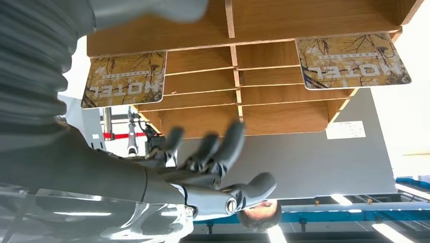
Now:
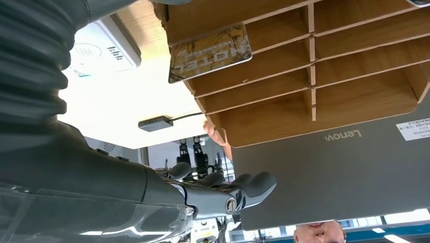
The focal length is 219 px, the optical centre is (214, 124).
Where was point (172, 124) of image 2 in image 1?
hidden
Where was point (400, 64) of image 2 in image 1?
[314, 98]
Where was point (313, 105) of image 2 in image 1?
[240, 116]
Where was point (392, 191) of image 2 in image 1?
[301, 181]
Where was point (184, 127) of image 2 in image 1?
hidden
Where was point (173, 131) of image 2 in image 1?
hidden
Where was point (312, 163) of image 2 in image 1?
[244, 150]
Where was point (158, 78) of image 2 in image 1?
hidden
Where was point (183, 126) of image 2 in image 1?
hidden
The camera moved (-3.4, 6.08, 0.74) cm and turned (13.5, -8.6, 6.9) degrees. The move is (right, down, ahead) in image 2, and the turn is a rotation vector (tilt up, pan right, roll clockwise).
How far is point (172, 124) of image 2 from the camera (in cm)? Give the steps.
Same point in image 1: hidden, so can't triangulate
Depth by eye ~ 54.8 cm
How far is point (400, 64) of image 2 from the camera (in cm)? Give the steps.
Same point in image 1: (314, 98)
Lens distortion: small
Corrected for the turn = (314, 98) rotated by (-13.5, 8.6, -6.9) degrees = (355, 135)
Parallax in y = 135 - 64 = 71 px
Pixels from centre = 135 - 124 = 11 px
Depth = (focal length * move down - pixels from centre * move ahead) / parallax = (219 * 6.08 - 11 * 0.74) / 71 = (1331.52 - 8.14) / 71 = 1323.38 / 71 = 18.6 cm
